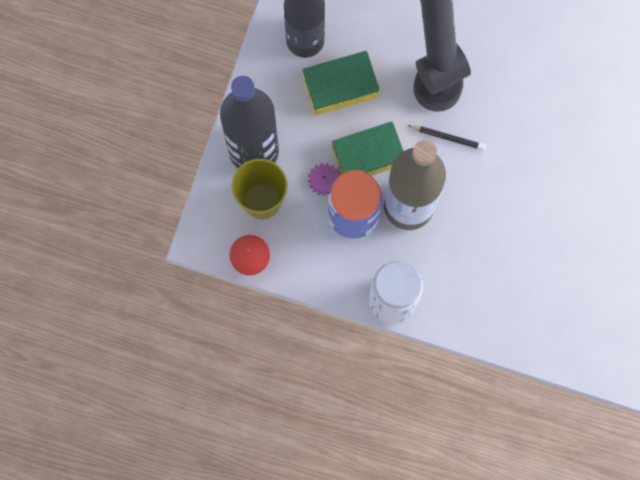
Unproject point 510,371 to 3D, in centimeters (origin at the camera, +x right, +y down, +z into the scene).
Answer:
(28.0, 19.3, 191.2)

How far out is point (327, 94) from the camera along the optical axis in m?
1.950

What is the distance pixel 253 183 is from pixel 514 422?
3.655 feet

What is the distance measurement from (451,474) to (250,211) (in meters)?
1.140

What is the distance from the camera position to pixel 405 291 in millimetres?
1783

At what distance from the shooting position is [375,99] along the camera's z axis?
1.986 meters

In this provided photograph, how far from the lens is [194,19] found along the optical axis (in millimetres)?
2993

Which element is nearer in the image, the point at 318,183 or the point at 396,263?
the point at 396,263

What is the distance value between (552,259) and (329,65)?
442mm

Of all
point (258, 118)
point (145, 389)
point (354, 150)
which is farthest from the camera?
point (145, 389)

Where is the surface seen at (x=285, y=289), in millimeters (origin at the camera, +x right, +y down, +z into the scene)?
(-51, 73, 1926)

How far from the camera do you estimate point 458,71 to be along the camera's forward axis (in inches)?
73.75

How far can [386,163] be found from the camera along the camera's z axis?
1932 mm

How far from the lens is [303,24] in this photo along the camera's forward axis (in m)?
1.864

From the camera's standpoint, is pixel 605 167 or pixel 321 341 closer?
pixel 605 167

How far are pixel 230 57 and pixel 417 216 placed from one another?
1.233 m

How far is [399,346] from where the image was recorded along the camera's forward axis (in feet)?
9.313
